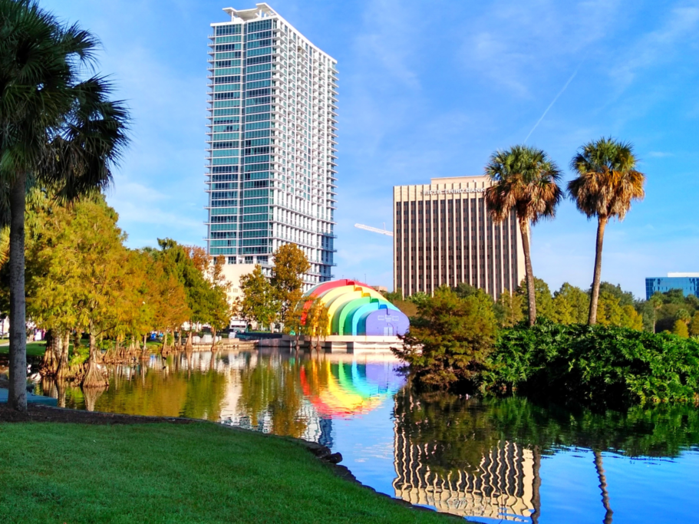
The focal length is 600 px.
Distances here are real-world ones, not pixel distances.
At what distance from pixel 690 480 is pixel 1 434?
1384cm

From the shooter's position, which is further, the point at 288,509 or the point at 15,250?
the point at 15,250

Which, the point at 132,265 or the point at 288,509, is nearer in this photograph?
the point at 288,509

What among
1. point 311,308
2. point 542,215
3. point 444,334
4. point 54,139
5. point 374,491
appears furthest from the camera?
point 311,308

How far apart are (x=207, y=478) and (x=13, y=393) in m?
7.84

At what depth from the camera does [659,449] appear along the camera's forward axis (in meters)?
16.2

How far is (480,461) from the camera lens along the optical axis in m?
14.3

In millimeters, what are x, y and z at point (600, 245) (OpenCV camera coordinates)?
(13350, -855, 31960)

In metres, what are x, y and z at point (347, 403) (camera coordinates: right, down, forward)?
(-0.10, 5.78, 24.24)

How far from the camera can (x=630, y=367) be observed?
2422 centimetres

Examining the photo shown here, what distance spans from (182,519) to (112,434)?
5.80m

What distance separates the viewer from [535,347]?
2859 cm

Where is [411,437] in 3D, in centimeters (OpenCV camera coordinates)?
(177, 503, 1707)

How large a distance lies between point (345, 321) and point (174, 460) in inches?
2572

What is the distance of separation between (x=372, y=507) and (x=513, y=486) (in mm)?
5267

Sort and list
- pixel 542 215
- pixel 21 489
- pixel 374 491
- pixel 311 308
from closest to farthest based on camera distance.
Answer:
pixel 21 489 → pixel 374 491 → pixel 542 215 → pixel 311 308

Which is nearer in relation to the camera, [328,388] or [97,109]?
[97,109]

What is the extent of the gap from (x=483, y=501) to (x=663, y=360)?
16.2m

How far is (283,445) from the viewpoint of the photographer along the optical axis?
12.6 meters

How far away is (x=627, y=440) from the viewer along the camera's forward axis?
17341mm

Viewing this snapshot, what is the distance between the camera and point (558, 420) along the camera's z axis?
20.8 m

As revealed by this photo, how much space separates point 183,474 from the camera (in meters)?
8.81

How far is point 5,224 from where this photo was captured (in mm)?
17189
